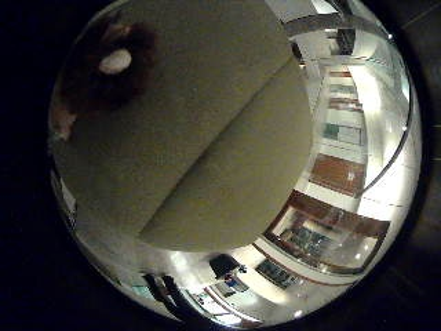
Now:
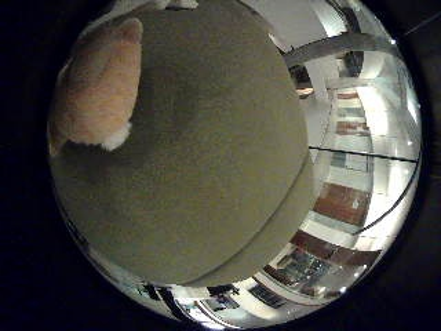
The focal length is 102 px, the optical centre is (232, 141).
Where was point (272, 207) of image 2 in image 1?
[267, 64]
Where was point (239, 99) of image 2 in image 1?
out of view
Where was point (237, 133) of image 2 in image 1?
out of view
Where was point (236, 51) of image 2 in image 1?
out of view
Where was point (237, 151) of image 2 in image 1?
out of view
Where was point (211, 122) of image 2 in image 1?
out of view
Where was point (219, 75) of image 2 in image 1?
out of view
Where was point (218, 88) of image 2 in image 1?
out of view
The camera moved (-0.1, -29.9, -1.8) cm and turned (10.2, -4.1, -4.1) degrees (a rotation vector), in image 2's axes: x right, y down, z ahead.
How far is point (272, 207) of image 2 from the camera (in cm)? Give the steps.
Match in image 1: (267, 64)
Lens distortion: too large to triangulate
Depth ≈ 22.5 cm
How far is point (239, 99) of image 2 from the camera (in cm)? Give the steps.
Match in image 1: out of view, so can't triangulate
Depth ≈ 14.5 cm
